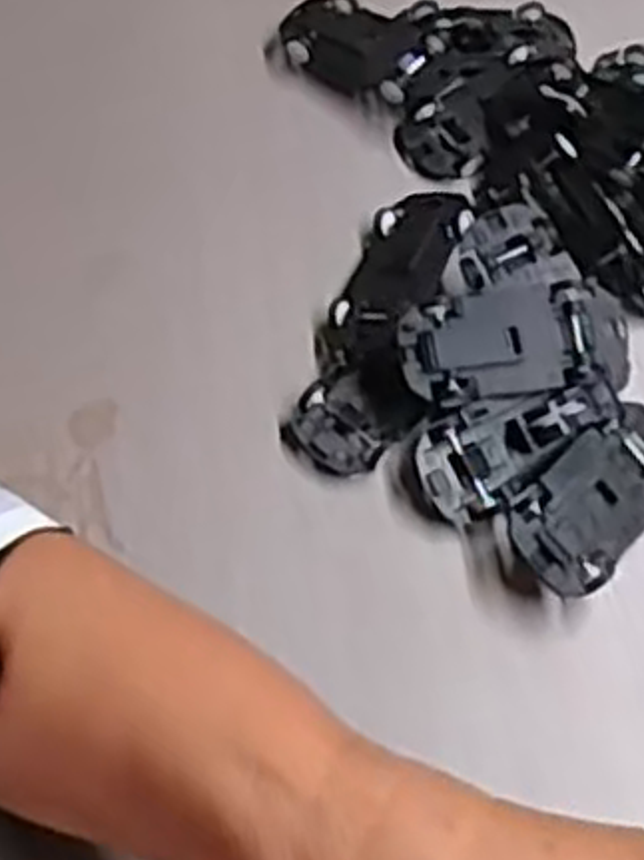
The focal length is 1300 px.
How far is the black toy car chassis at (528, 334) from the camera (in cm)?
37.7
